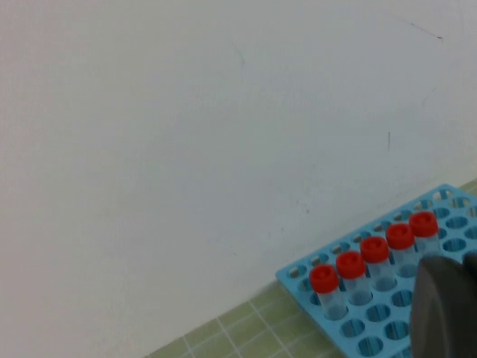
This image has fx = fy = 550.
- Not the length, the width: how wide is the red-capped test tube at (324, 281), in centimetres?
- Around 2.4 centimetres.
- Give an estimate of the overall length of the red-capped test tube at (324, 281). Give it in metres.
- Around 0.064 metres.
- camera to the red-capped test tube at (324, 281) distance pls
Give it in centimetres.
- Around 59.0 centimetres.
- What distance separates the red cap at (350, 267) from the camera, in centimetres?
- Around 59.5 centimetres.
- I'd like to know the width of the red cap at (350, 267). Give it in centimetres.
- Around 2.8 centimetres.
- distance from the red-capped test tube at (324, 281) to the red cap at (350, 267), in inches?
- Around 1.3 inches.
